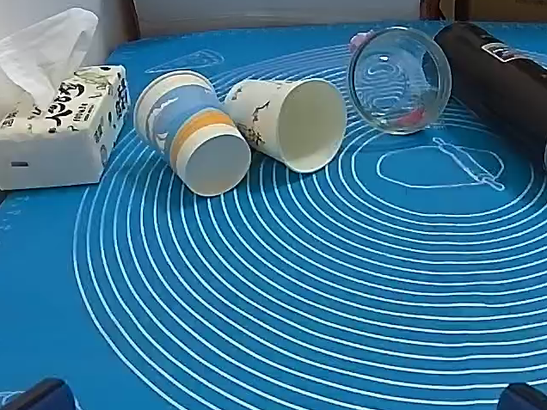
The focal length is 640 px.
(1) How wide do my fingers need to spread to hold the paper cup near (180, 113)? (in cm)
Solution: 5.6 cm
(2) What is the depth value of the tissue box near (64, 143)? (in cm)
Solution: 47.0 cm
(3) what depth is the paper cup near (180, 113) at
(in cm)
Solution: 45.4 cm
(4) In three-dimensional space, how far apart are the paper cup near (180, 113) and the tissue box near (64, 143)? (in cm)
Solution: 9.6 cm
